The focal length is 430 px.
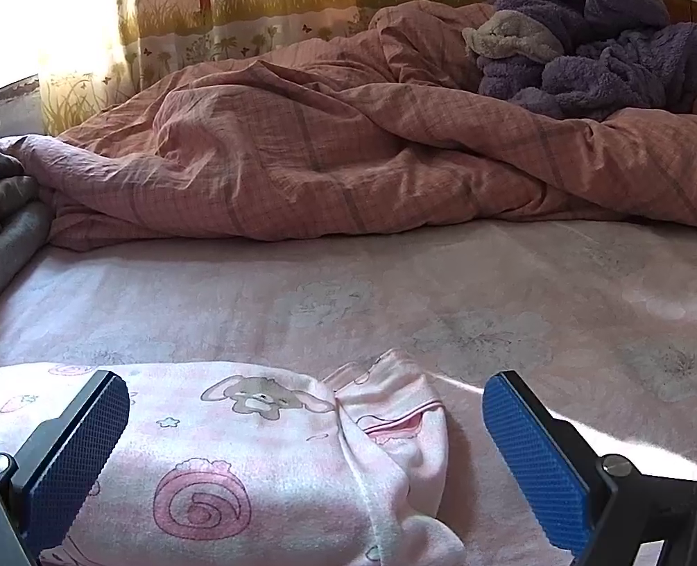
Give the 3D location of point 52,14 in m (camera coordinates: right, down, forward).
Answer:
(-0.959, -0.875, 0.935)

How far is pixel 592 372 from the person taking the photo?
19.4 centimetres

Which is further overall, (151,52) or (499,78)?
(151,52)

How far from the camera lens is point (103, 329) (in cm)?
27.8

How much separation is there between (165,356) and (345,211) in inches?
8.24

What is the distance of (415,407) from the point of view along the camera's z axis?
16.9 centimetres

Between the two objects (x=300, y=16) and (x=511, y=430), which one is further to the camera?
(x=300, y=16)

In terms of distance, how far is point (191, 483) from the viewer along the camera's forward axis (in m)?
0.11

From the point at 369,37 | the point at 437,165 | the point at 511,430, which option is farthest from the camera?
the point at 369,37

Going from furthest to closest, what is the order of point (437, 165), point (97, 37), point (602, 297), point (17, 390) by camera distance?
point (97, 37) > point (437, 165) > point (602, 297) > point (17, 390)

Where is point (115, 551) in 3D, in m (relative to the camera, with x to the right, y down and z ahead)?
(-0.068, 0.085, 0.098)

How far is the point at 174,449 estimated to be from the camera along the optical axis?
12.4 centimetres

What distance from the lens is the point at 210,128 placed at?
409mm

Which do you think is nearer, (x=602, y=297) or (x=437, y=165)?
(x=602, y=297)

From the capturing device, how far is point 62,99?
105.4cm

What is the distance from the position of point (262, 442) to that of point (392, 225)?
284 millimetres

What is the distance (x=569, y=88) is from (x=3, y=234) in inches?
27.66

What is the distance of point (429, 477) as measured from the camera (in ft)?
0.44

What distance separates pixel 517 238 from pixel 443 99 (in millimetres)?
175

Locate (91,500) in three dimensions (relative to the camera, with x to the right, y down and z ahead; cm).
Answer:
(-7.9, 7.2, 10.5)

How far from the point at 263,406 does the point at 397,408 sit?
5.5 cm

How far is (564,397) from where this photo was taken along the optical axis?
0.601ft

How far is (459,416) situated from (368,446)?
6.2 centimetres
